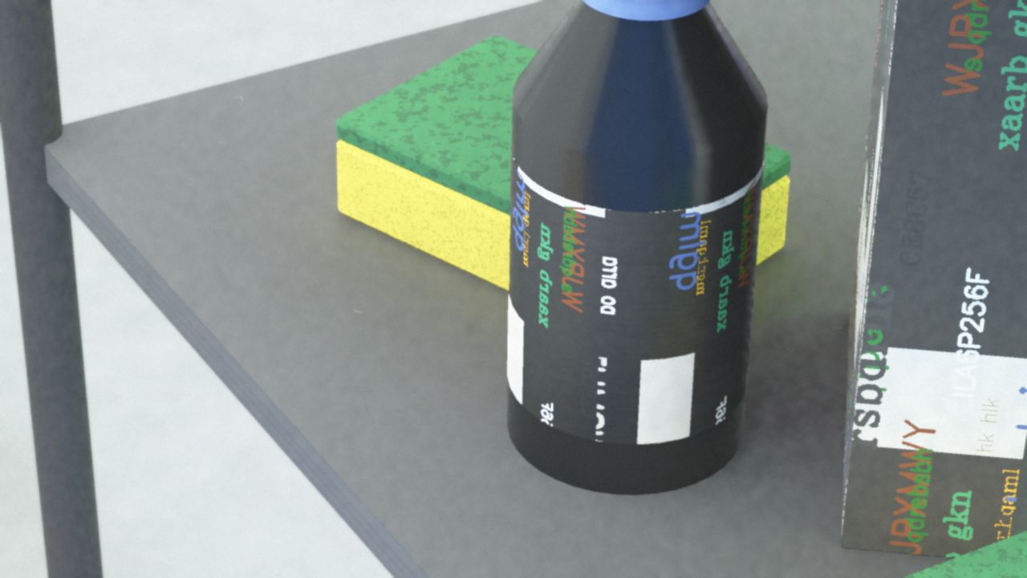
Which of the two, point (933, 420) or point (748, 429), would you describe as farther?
point (748, 429)

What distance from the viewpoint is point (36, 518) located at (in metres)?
2.149

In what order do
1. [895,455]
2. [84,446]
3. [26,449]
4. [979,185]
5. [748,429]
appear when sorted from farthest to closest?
[26,449] → [84,446] → [748,429] → [895,455] → [979,185]

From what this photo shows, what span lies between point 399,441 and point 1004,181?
16.9cm

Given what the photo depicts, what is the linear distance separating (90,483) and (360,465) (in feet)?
0.723

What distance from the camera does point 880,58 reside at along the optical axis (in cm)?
60.4

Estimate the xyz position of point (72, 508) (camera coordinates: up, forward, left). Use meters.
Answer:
(-0.069, 0.824, 0.138)

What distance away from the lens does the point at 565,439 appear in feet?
2.021

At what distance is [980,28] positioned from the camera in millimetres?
528

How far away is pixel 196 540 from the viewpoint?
212.8cm

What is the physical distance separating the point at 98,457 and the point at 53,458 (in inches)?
56.10

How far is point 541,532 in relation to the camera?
1.991 feet

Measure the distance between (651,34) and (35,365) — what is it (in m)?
0.296

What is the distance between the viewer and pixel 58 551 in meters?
0.833

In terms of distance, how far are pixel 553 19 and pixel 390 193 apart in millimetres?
142

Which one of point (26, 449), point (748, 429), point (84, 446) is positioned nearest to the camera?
point (748, 429)

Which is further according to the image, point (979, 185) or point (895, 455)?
point (895, 455)

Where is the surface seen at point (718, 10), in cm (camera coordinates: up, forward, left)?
(8.8, 83.2, -6.5)

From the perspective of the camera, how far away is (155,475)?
220.0 centimetres

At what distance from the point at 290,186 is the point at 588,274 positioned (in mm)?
170

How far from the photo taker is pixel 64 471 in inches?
32.12

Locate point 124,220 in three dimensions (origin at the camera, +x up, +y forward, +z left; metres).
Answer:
(0.019, 0.720, 0.107)
